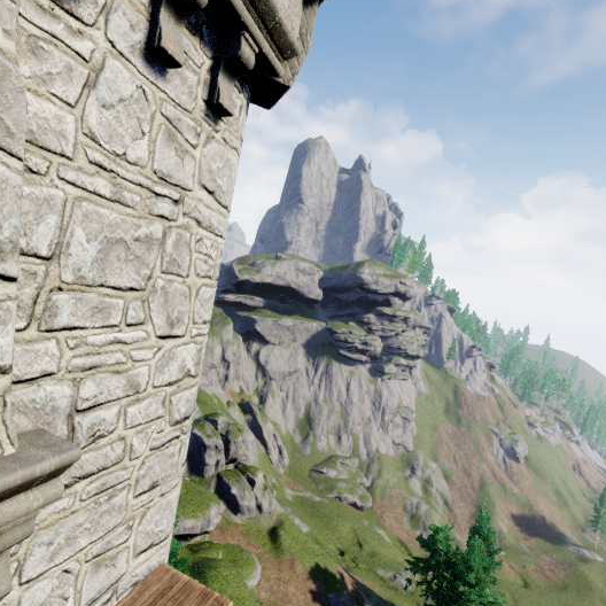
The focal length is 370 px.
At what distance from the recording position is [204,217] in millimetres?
4785

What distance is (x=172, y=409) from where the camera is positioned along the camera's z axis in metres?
4.93

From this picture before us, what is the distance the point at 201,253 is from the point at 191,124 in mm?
1541

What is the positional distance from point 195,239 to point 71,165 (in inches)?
71.3

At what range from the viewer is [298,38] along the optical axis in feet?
17.0

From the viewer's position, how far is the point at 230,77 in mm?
4516

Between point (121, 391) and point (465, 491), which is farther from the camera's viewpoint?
point (465, 491)

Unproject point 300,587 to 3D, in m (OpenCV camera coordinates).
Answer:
(-0.35, 27.02, 34.68)

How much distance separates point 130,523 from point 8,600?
4.73 ft

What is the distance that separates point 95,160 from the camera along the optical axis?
3.19m

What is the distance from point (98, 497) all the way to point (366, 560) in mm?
57062

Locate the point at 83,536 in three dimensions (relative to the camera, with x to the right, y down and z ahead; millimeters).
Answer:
(-2387, 2534, 3865)

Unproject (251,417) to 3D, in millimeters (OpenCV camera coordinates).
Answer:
(-9233, 20394, 64843)

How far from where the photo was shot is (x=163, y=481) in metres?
5.04

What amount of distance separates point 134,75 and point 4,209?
72.9 inches

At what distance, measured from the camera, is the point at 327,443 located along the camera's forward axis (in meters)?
73.2

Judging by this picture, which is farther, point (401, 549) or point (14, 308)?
point (401, 549)

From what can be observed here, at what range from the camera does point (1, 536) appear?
2667 millimetres

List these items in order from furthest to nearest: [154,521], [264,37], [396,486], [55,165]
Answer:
1. [396,486]
2. [154,521]
3. [264,37]
4. [55,165]

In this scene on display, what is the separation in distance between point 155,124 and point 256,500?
43408 millimetres

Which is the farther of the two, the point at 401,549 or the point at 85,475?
the point at 401,549

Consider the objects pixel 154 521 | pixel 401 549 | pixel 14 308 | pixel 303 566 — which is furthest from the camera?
pixel 401 549

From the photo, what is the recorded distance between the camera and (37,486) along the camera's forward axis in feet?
9.42
